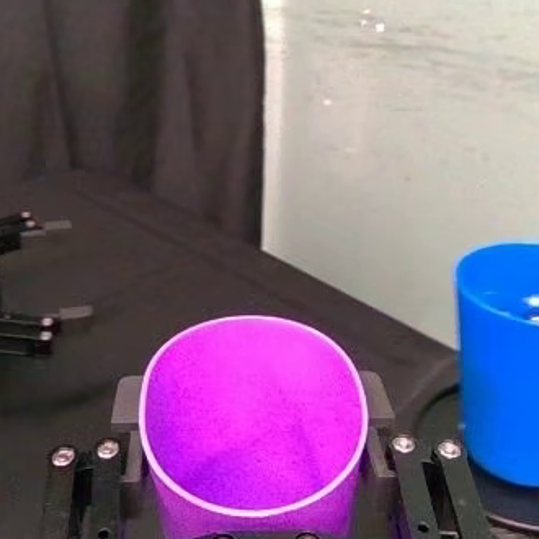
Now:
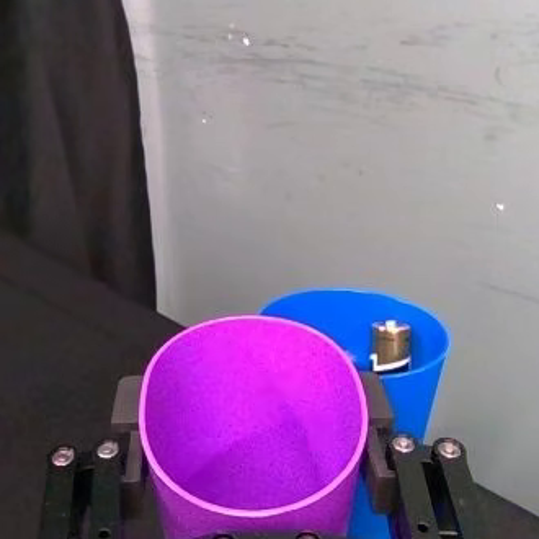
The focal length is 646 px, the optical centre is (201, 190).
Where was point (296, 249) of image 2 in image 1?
[409, 229]
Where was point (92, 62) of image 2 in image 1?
[225, 41]
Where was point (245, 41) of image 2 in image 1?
[379, 27]
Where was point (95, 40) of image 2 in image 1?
[231, 19]
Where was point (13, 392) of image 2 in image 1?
[175, 322]
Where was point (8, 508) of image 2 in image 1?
hidden
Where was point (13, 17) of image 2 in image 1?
out of view
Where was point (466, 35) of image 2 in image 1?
out of view
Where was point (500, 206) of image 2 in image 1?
out of view
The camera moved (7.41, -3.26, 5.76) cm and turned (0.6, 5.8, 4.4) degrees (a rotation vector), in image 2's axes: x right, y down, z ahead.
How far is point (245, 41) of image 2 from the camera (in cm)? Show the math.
In image 1: (379, 27)
Lens distortion: small
Corrected for the turn = (379, 27) rotated by (-0.6, -5.8, -4.4) degrees = (298, 27)
Parallax in x = 298 - 245 = 53 px
Pixels from centre = 298 - 201 = 97 px
Depth = (focal length * move right - pixels from centre * move ahead) / parallax = (646 * 7.41 - 97 * 5.76) / 53 = (4786.86 - 558.72) / 53 = 4228.14 / 53 = 79.8 cm
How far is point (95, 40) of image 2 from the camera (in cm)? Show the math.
In image 1: (231, 19)
Lens distortion: small
Corrected for the turn = (231, 19) rotated by (-0.6, -5.8, -4.4) degrees = (153, 27)
Parallax in x = 153 - 95 = 58 px
Pixels from centre = 153 - 201 = -48 px
Depth = (focal length * move right - pixels from centre * move ahead) / parallax = (646 * 7.41 - (-48) * 5.76) / 58 = (4786.86 - (-276.48)) / 58 = 5063.34 / 58 = 87.3 cm
